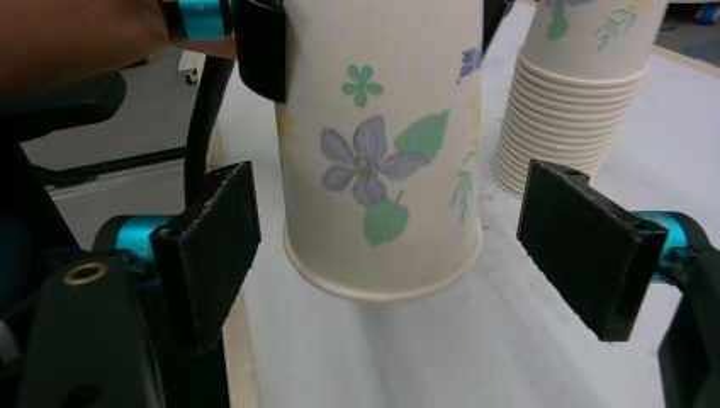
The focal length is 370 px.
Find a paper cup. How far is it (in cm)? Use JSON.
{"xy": [379, 114], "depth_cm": 8.4}
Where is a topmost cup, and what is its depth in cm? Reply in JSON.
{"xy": [591, 36], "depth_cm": 19.2}
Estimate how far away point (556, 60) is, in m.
0.207
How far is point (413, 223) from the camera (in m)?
0.097
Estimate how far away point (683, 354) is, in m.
0.064
